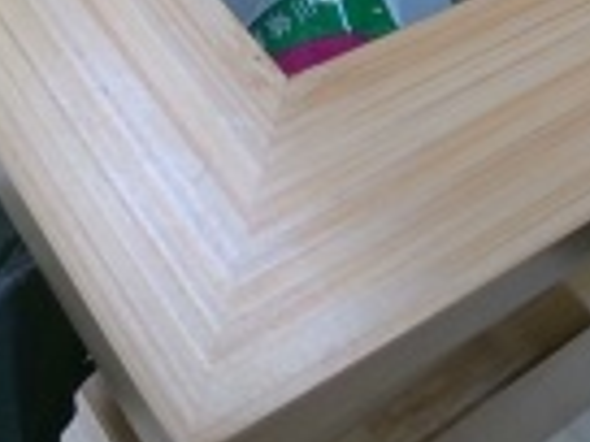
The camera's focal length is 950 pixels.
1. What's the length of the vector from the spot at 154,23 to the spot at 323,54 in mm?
69
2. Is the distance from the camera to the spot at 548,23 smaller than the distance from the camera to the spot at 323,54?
Yep.
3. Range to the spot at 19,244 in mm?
80
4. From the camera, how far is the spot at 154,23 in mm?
81
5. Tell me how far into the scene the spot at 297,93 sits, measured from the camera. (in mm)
78
